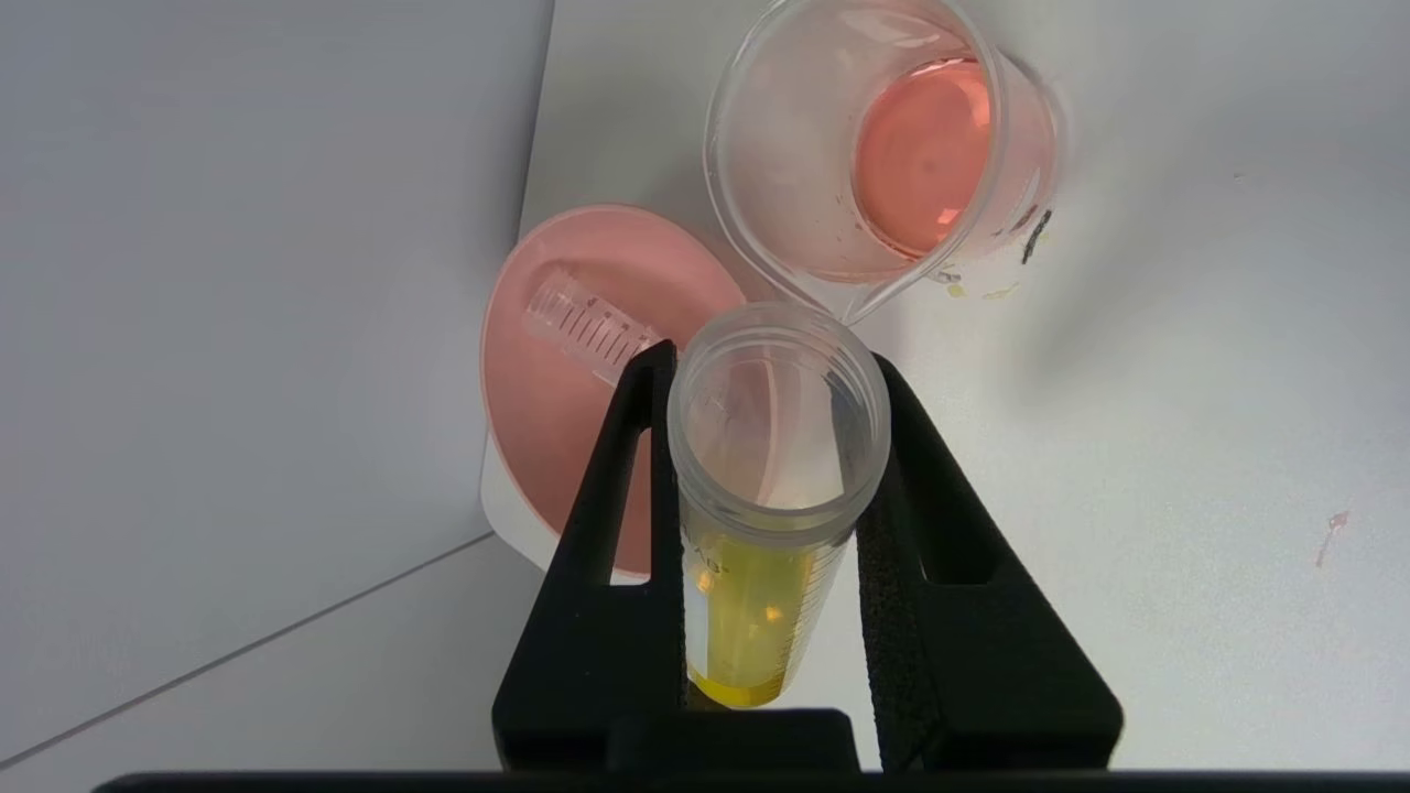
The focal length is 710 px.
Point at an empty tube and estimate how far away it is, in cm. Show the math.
Pixel: (588, 327)
Opposite edges: (570, 355), (607, 301)
Apparent span = sqrt((607 - 570)^2 + (355 - 301)^2) = 65 px
Actual span ≈ 2.8 cm
Distance from the camera = focal length * actual span / apparent span = 710 * 2.8 / 65 = 30.6 cm
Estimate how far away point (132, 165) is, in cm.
23.6
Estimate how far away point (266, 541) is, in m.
0.336
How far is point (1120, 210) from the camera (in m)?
0.241
